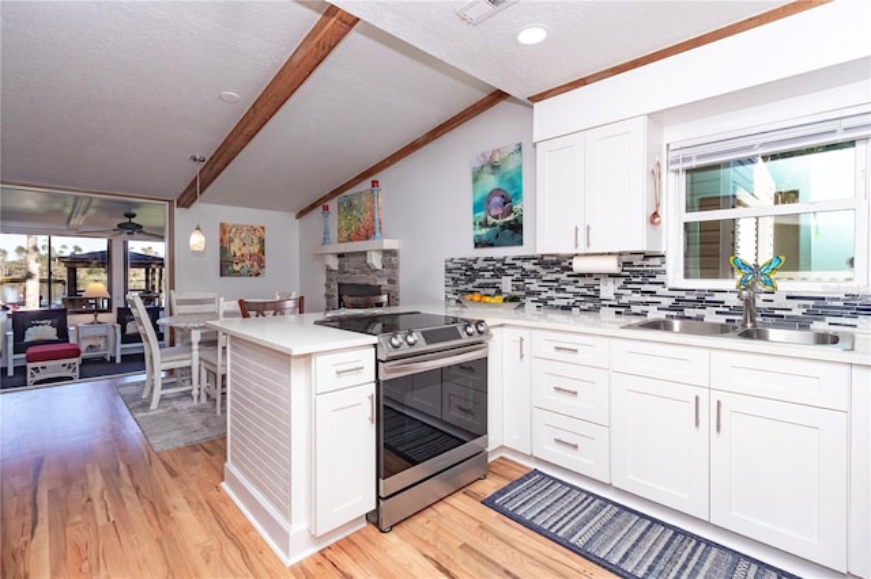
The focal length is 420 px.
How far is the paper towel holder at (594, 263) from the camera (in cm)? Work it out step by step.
Edges: (571, 264), (621, 264)
Physical size ≈ 30.7 cm
Size in the image = 621 − 571 = 50 px
Depth = focal length × physical size ÷ size in the image = 420 × 30.7 ÷ 50 = 257.9 cm
